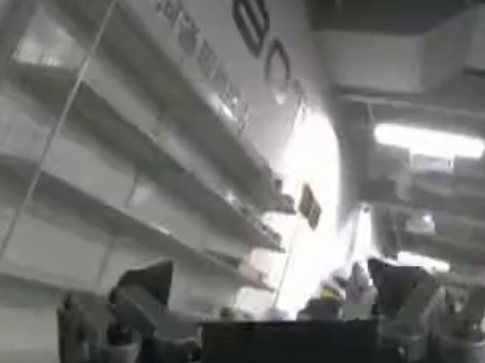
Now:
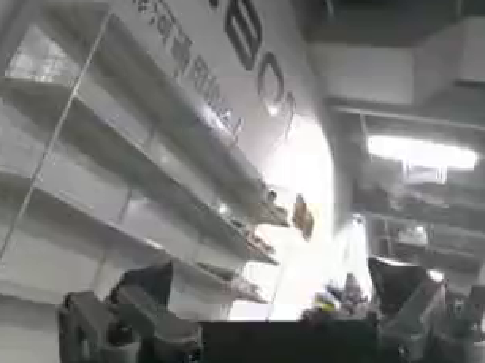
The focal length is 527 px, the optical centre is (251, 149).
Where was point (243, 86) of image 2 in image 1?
[250, 73]
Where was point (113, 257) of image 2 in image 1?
[121, 243]
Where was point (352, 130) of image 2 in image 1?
[359, 119]
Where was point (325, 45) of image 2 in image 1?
[333, 32]
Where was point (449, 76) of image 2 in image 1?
[458, 65]
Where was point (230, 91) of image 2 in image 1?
[237, 78]
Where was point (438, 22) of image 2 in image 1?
[447, 10]
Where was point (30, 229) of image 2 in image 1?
[38, 213]
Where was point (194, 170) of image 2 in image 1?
[200, 157]
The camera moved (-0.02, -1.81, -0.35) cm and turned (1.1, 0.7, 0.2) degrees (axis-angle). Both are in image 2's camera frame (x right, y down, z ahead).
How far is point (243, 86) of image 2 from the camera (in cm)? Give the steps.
Match in image 1: (250, 73)
Lens distortion: small
Without the rotation = (250, 73) rotated by (-1.1, -0.7, -0.2) degrees = (243, 83)
Parallax in y = 83 - 86 = -3 px, too small to triangulate
Estimated depth ≈ 401.8 cm
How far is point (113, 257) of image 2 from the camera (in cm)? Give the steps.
Match in image 1: (121, 243)
Lens distortion: small
Without the rotation = (121, 243) rotated by (-1.1, -0.7, -0.2) degrees = (114, 254)
Parallax in y = 254 - 257 = -3 px, too small to triangulate
Estimated depth ≈ 271.3 cm
